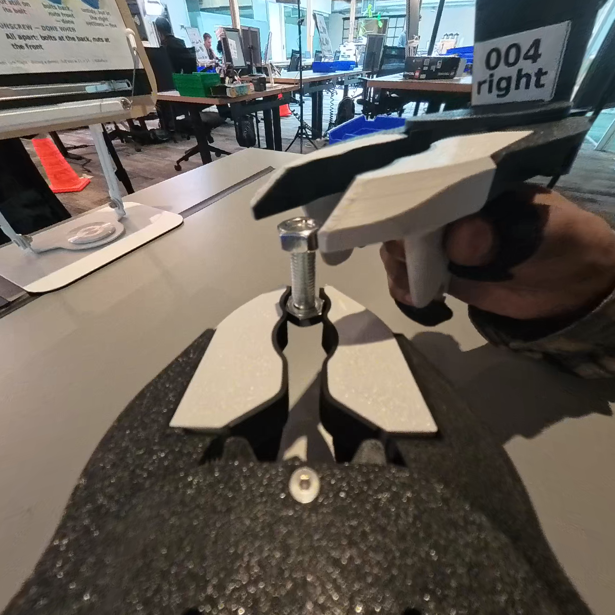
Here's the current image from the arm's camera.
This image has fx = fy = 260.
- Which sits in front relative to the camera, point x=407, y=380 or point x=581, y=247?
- Point x=407, y=380
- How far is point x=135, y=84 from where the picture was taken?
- 13.6 inches
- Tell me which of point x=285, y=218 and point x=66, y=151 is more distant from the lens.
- Point x=66, y=151
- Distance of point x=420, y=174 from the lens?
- 2.9 inches
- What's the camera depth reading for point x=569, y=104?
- 4.2 inches
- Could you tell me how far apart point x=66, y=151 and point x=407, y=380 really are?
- 189.8 inches
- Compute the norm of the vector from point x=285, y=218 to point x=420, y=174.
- 15.5 inches
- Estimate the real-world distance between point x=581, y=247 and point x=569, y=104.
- 2.4 inches
